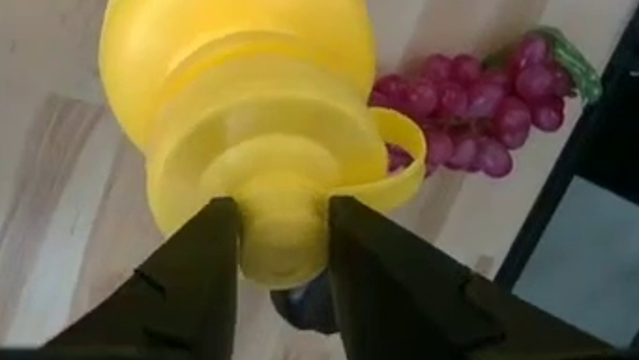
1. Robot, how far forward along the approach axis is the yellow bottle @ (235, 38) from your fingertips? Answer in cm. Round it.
3 centimeters
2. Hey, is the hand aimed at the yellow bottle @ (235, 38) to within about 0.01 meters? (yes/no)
no
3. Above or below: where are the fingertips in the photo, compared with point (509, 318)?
above
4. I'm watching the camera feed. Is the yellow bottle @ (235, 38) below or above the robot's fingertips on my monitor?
above
